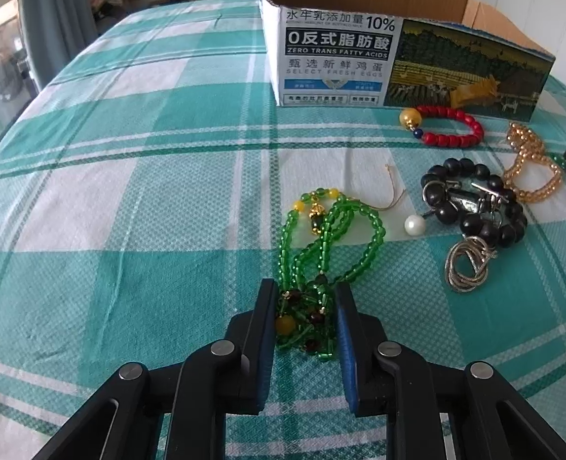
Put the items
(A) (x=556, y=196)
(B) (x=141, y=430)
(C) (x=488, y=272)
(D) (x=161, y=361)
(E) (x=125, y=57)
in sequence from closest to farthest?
(B) (x=141, y=430) < (D) (x=161, y=361) < (C) (x=488, y=272) < (A) (x=556, y=196) < (E) (x=125, y=57)

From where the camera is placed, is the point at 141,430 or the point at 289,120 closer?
the point at 141,430

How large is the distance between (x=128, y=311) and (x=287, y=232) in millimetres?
86

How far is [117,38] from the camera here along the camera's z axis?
1.249ft

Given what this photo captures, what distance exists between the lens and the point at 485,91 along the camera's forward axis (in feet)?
0.686

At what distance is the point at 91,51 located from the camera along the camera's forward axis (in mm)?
346

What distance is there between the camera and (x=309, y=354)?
11.4 cm

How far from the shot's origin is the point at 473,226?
0.138 m

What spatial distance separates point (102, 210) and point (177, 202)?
0.049 m

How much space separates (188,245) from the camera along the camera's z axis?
0.147 m

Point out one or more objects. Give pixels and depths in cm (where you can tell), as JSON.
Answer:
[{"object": "green plaid bedspread", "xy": [108, 192], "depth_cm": 16.8}, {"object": "red bead bracelet", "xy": [449, 126]}, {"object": "black bead bracelet", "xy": [473, 202]}, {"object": "open cardboard box", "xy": [404, 54], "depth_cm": 18.7}, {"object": "green bead necklace", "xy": [330, 232]}, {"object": "cord", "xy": [392, 204]}]

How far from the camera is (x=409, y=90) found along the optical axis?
214mm

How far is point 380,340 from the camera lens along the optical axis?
0.083 m

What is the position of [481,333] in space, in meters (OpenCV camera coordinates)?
(0.093, 0.051, 0.116)

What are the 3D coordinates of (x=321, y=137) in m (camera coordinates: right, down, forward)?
(0.026, -0.063, 0.200)

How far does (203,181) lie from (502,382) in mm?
170

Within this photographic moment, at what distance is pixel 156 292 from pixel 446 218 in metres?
0.151

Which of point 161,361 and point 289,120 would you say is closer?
point 161,361
